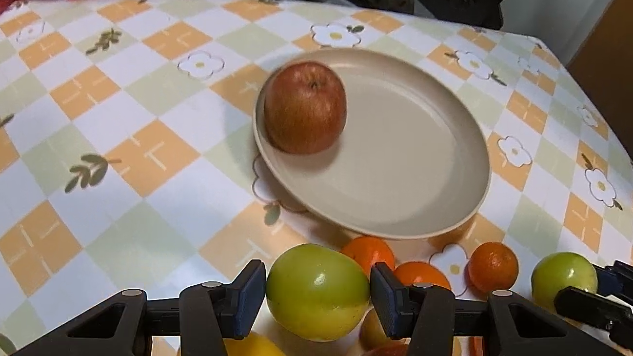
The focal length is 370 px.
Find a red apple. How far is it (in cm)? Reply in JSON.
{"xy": [305, 113], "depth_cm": 23.7}
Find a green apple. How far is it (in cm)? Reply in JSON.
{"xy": [317, 291], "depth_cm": 13.8}
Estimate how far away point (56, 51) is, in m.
0.299
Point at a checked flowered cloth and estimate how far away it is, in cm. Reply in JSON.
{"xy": [80, 127], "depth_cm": 25.4}
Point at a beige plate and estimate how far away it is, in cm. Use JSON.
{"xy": [402, 190], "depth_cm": 27.4}
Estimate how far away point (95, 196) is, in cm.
22.5
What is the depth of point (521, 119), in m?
0.367
